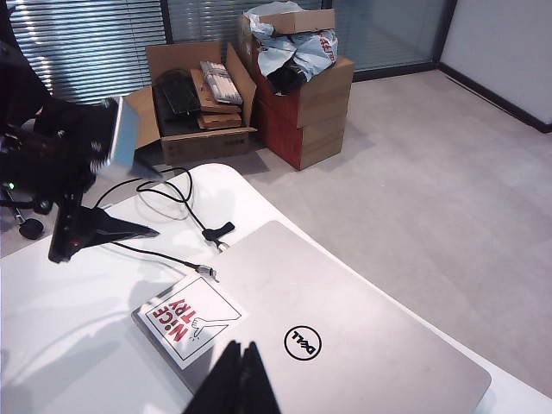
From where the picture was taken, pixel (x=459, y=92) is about 251.9 cm away.
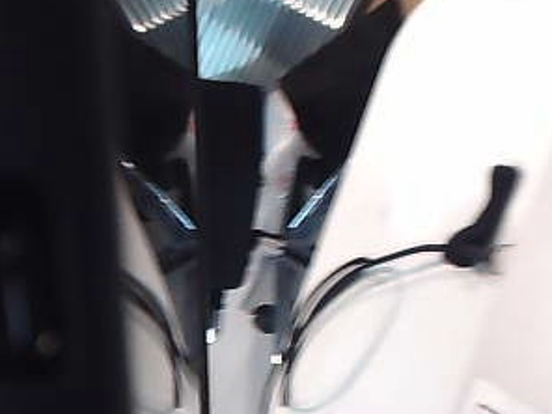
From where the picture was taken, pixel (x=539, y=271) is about 31.7 cm away.
